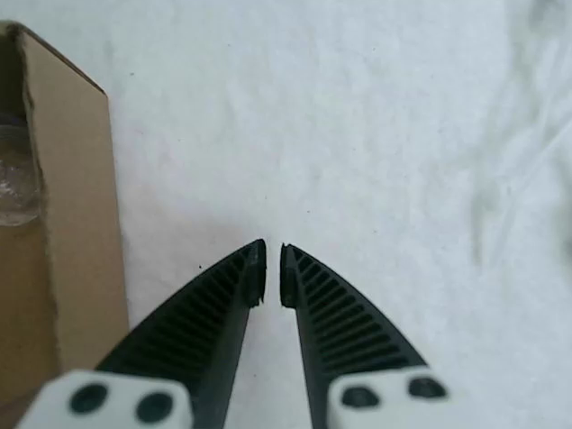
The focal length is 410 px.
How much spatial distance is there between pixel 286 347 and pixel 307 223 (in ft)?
0.158

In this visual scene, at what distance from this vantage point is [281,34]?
167mm

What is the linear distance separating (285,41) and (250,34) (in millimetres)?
14

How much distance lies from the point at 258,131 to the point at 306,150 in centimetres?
2.1

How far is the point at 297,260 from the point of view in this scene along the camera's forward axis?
5.07 inches

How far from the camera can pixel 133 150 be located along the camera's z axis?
0.164 meters

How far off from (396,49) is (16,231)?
6.54 inches

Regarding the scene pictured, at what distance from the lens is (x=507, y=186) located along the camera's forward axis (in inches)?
6.30

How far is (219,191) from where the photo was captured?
0.162 m

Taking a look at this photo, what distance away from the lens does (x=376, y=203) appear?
0.527 ft

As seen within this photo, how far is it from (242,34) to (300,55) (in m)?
0.025

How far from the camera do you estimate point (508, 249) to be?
0.158 metres

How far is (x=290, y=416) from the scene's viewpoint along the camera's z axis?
6.03 inches

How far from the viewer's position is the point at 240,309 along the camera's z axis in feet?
0.380

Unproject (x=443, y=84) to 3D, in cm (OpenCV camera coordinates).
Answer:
(6.4, -5.3, 16.4)

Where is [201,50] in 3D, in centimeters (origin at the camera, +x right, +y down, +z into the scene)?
(-3.5, -6.7, 16.7)

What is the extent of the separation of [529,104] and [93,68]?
177 mm

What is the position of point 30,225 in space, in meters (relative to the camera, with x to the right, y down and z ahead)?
(-0.098, 0.004, 0.158)
